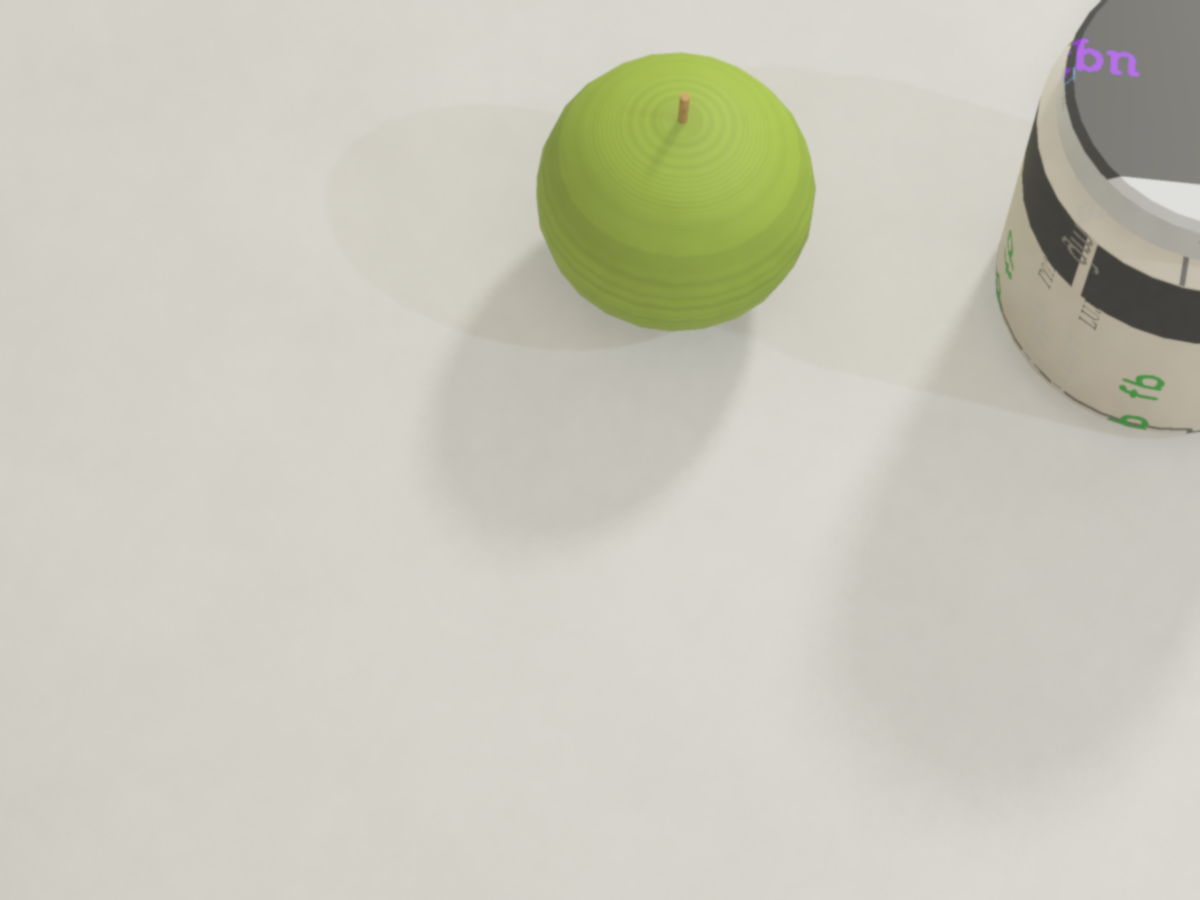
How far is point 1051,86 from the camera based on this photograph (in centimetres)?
73.5

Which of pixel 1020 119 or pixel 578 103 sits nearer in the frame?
pixel 578 103

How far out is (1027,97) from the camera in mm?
828

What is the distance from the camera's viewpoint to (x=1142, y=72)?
0.716m

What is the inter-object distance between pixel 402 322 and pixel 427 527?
0.199 feet

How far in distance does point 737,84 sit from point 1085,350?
110 mm

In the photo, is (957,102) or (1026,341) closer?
(1026,341)

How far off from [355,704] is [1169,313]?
0.722 feet

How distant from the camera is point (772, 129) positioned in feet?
2.456

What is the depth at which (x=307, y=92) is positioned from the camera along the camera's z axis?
0.822 m

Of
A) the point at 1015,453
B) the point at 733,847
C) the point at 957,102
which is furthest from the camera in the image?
the point at 957,102

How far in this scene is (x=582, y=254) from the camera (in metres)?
0.751

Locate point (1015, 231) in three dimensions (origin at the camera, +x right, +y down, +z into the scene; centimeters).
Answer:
(10.6, -5.6, 76.2)

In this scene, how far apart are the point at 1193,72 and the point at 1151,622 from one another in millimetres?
139

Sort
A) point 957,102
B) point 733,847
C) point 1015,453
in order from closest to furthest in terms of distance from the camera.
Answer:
point 733,847
point 1015,453
point 957,102

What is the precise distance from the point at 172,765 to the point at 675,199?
185 mm

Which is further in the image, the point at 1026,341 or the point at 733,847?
the point at 1026,341

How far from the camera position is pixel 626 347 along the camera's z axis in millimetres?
787

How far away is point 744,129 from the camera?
2.440ft

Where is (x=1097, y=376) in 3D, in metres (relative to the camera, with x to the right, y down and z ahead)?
(0.126, -0.019, 0.760)

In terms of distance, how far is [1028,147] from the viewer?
747mm

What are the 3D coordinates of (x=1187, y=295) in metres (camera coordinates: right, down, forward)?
(0.140, -0.037, 0.715)

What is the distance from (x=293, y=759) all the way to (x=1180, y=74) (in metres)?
0.270
